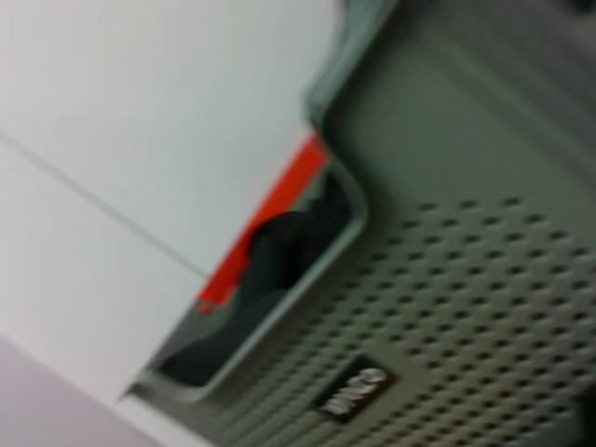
Relative to the camera, the surface at (x=143, y=313) sits at a depth of 0.730 m.
A straight line from the surface at (x=363, y=42) to the surface at (x=182, y=100) would be 0.384 m long.
The surface at (x=182, y=100) has a depth from the camera of 0.541 m.
The estimated distance from the surface at (x=480, y=165) to the surface at (x=143, y=313) is 0.611 m.
Relative to the camera, the surface at (x=81, y=188) sits at a depth of 0.642 m.
Seen from the camera, the surface at (x=122, y=234) lies further off than the surface at (x=480, y=165) by about 0.465 m.
The surface at (x=459, y=275) is at a depth of 0.223 m.
